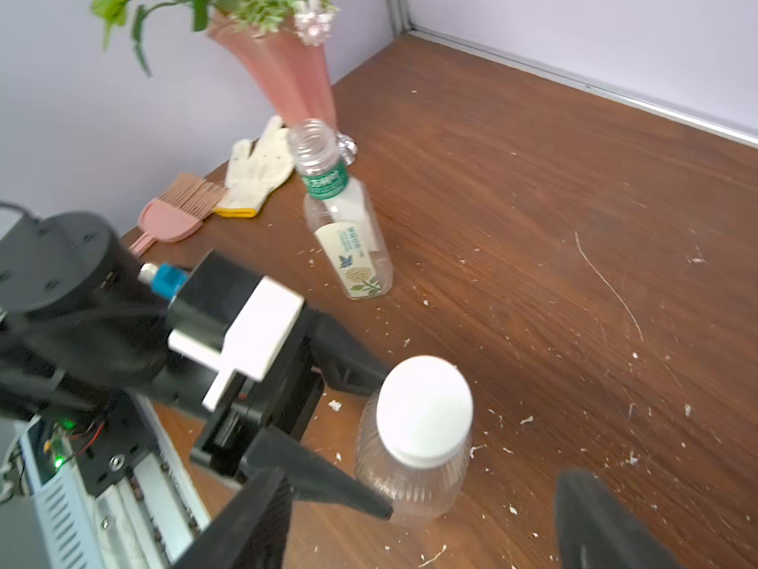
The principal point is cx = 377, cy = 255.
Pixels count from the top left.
Give the vector from the gripper fingertips to the labelled bottle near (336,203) in centimeters, in the camera frame with x right, y down, z forward.
Answer: (-6.3, -9.9, 28.8)
